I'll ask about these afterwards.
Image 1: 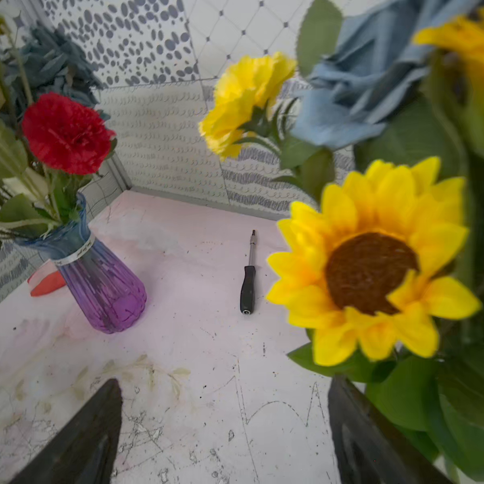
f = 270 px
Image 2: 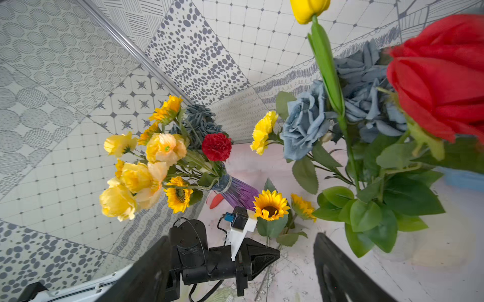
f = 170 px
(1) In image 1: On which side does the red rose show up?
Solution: Left.
